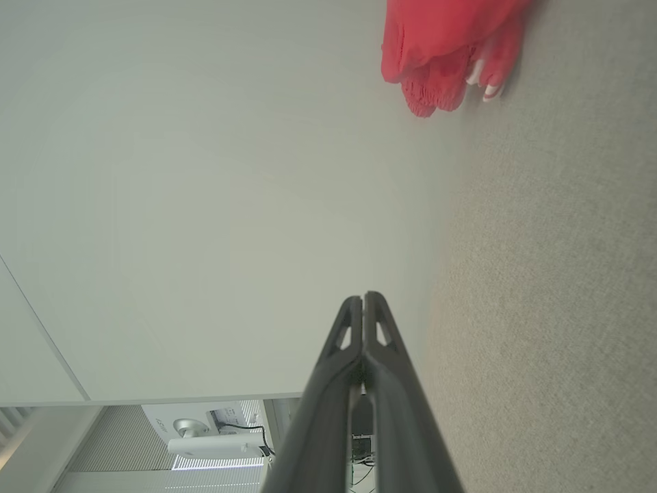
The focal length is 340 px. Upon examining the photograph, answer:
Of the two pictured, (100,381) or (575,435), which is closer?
(575,435)

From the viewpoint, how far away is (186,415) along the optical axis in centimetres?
125.7

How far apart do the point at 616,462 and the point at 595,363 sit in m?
0.04

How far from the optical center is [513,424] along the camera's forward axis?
20.9cm

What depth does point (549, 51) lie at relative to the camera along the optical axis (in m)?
0.18

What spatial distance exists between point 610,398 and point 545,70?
0.581 ft

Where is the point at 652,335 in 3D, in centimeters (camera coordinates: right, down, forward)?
(12.3, 3.4, 11.3)

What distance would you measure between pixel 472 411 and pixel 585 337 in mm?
167

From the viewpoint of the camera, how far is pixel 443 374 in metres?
0.37

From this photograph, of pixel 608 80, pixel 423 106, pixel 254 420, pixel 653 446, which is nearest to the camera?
pixel 653 446

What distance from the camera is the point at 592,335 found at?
0.14 metres

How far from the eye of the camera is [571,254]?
15.9cm

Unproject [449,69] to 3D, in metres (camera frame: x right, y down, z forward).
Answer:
(0.094, -0.137, 0.262)

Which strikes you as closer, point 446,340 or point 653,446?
point 653,446

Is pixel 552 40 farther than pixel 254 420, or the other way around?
pixel 254 420

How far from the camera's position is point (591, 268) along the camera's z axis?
144mm

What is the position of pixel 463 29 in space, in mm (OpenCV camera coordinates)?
(82, -132, 206)

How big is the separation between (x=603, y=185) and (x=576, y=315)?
0.06 metres

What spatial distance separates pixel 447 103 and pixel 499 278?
5.94 inches

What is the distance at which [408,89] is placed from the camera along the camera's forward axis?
1.002 feet

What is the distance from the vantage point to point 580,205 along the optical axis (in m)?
0.15

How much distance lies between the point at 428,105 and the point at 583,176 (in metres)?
0.18

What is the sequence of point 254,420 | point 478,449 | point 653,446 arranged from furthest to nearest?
point 254,420
point 478,449
point 653,446
